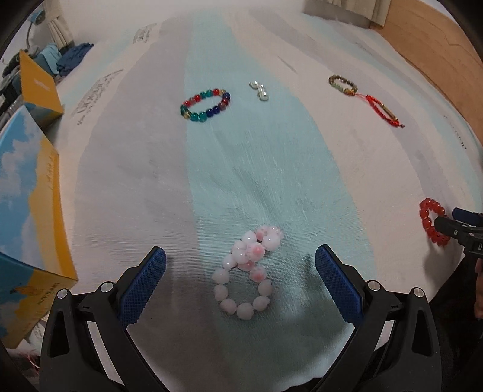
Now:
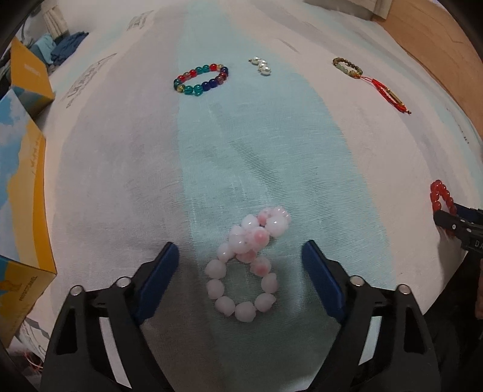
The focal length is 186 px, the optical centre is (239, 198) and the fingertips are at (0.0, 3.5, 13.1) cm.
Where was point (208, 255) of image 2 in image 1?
[214, 264]
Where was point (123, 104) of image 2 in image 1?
[134, 126]
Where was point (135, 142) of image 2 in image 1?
[147, 164]
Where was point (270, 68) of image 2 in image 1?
[268, 93]
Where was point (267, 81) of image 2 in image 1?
[265, 106]
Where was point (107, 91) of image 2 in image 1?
[117, 110]
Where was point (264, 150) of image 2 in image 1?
[262, 174]
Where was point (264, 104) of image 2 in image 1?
[262, 131]
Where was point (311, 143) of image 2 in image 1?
[304, 167]
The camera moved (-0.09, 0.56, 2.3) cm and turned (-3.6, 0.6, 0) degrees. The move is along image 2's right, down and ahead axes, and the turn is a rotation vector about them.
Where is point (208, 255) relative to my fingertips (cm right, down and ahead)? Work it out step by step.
Match in image 1: (214, 264)
Lens distortion: small
Without the rotation = (214, 264) rotated by (3.6, -0.6, 0) degrees = (213, 251)
Parallax in x = 213 − 208 = 5 px, too small to triangulate
Depth ≈ 10.6 cm
Right of the camera ≈ -1.9 cm
Down from the camera ≈ 3.4 cm
From the fingertips = (right, down, depth) − fingertips = (-1.9, 3.4, 10.6) − (0.0, 3.5, 13.1) = (-1.9, -0.1, -2.5) cm
Between the fingers? yes
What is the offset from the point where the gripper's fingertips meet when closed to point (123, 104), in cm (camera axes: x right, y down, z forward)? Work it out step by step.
Match in image 1: (134, 126)
Lens distortion: too large to triangulate
Depth ≈ 16.1 cm
Right of the camera ≈ -13.2 cm
Down from the camera ≈ -10.7 cm
From the fingertips = (right, down, depth) − fingertips = (-13.2, -10.7, 16.1) − (0.0, 3.5, 13.1) = (-13.2, -14.2, 3.0) cm
Between the fingers? no
